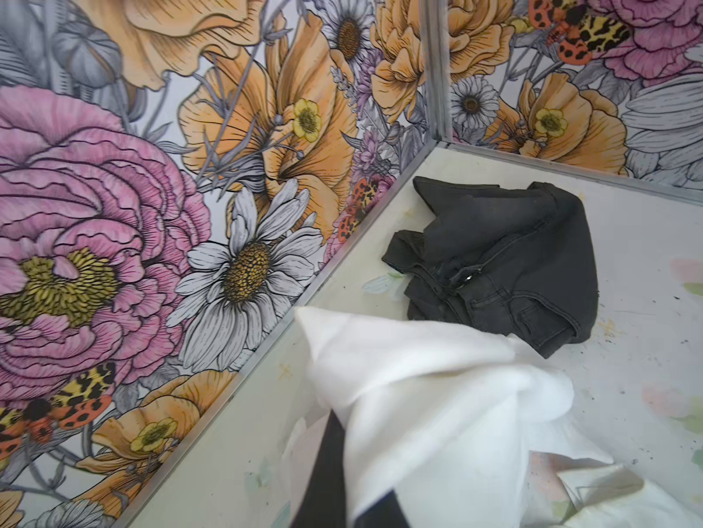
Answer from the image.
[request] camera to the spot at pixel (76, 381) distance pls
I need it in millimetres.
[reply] Approximately 376 millimetres.
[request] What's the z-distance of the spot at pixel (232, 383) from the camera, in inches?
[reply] Approximately 22.1 inches.
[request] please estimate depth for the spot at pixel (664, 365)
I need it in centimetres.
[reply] Approximately 37.2 centimetres.
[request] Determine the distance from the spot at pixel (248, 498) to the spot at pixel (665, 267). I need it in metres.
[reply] Approximately 0.676 metres.
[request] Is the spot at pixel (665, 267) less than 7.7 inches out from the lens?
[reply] No.
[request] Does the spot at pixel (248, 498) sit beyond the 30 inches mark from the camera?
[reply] No.
